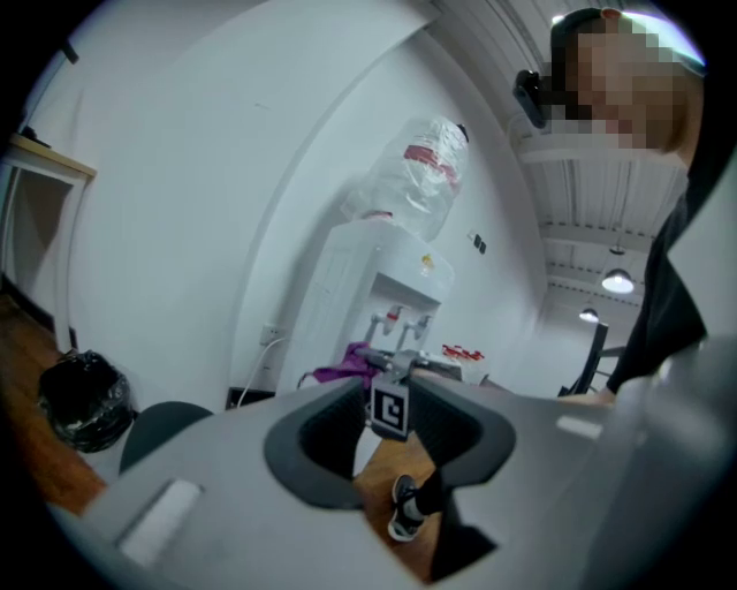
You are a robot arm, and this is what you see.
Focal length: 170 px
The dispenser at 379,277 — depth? 0.33 metres
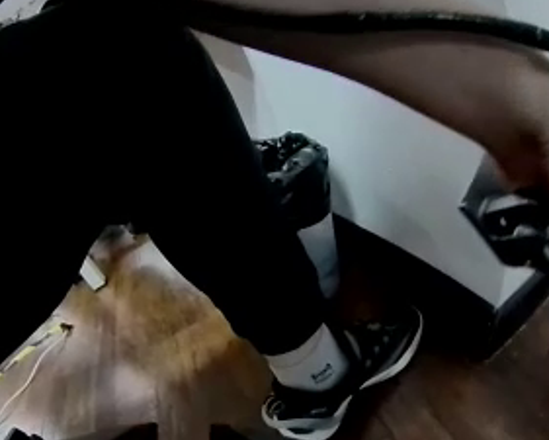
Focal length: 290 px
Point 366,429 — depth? 0.39 metres
